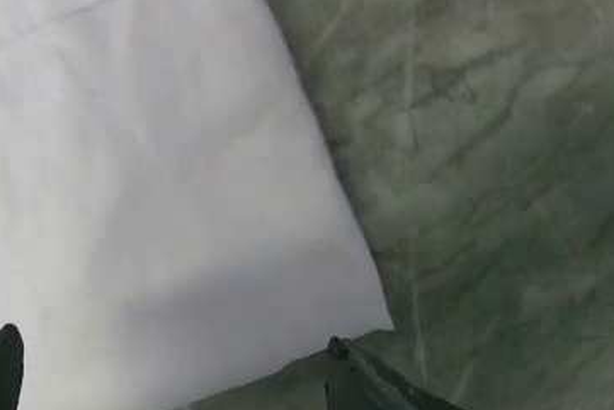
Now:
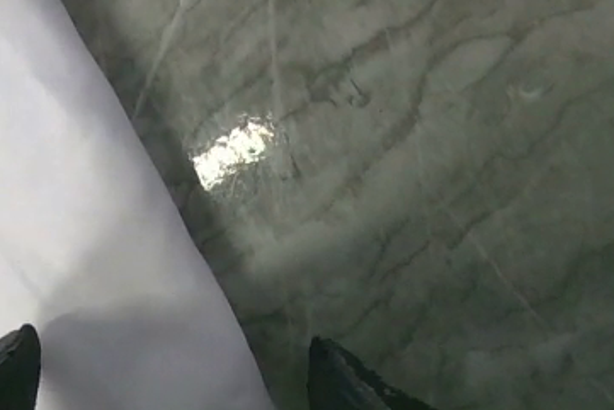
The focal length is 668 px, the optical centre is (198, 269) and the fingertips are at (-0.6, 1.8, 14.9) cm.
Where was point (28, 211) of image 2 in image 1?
[218, 156]
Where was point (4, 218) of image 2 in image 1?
[196, 159]
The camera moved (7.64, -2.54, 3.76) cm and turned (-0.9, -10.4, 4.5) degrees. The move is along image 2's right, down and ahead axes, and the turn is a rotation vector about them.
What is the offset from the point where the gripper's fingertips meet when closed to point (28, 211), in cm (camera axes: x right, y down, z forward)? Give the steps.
Same point in image 1: (218, 156)
Lens distortion: small
With the camera's turn undone = (218, 156) rotated by (0.9, 10.4, -4.5) degrees = (332, 137)
Disparity in x = 332 - 28 = 304 px
Pixels from centre = 332 - 198 = 134 px
Depth = (focal length × move right - pixels from centre × move ahead) / disparity = (668 × 7.64 - 134 × 3.76) / 304 = (5103.52 - 503.84) / 304 = 4599.68 / 304 = 15.1 cm
Right of the camera = (x - centre x) × depth / focal length = (28 - 198) × 15.1 / 668 = -3.8 cm
Down from the camera = (y - centre y) × depth / focal length = (211 - 269) × 15.1 / 668 = -1.3 cm
From the fingertips = (right, down, depth) - fingertips = (-3.8, -1.3, 15.1) - (-0.6, 1.8, 14.9) = (-3.2, -3.1, 0.2) cm
Would the fingertips close on that exact spot? no
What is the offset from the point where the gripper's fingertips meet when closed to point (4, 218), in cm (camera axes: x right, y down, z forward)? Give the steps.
Same point in image 1: (196, 159)
Lens distortion: small
With the camera's turn undone = (196, 159) rotated by (0.9, 10.4, -4.5) degrees = (309, 142)
Disparity in x = 309 - 4 = 305 px
Pixels from centre = 309 - 198 = 111 px
Depth = (focal length × move right - pixels from centre × move ahead) / disparity = (668 × 7.64 - 111 × 3.76) / 305 = (5103.52 - 417.36) / 305 = 4686.16 / 305 = 15.4 cm
Right of the camera = (x - centre x) × depth / focal length = (4 - 198) × 15.4 / 668 = -4.5 cm
Down from the camera = (y - centre y) × depth / focal length = (218 - 269) × 15.4 / 668 = -1.2 cm
From the fingertips = (right, down, depth) - fingertips = (-4.5, -1.2, 15.4) - (-0.6, 1.8, 14.9) = (-3.9, -3.0, 0.5) cm
Would the fingertips close on that exact spot? no
